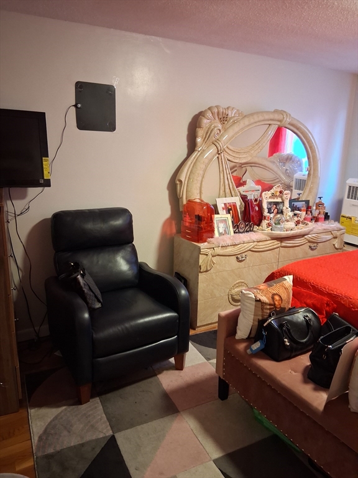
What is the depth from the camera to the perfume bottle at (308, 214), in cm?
377.1
